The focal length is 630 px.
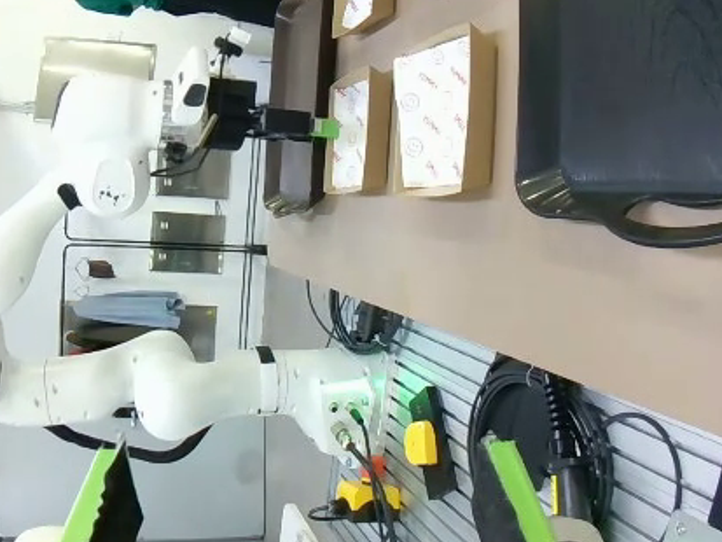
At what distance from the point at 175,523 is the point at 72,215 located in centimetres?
233.7

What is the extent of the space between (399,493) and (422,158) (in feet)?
1.833

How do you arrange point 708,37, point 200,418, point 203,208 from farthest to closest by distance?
point 203,208
point 200,418
point 708,37

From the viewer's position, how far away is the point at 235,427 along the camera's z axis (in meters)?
4.361

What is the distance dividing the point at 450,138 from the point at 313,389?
58.1cm

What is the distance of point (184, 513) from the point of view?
4.273m

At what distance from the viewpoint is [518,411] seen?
66.4cm

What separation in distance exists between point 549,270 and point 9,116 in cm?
428.7

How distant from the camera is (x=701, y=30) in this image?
303 millimetres

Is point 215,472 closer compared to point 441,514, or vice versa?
point 441,514

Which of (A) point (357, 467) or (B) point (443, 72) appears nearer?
(B) point (443, 72)

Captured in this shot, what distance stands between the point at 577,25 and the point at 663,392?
24.7 cm

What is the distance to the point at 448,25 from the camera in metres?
0.580

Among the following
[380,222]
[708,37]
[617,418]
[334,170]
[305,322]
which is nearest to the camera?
[708,37]

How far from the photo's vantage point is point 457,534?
2.556 feet

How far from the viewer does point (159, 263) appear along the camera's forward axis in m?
4.208

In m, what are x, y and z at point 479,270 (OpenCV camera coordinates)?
(0.100, -0.001, 0.526)

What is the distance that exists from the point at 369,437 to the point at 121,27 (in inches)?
155.43

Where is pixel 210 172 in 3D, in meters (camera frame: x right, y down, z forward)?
(-1.037, -0.691, 4.289)

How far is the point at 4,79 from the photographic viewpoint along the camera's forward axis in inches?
146.52

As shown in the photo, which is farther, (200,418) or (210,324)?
(210,324)

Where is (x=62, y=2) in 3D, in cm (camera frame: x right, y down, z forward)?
(-204.2, -189.6, 381.0)

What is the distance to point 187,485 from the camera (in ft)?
14.007
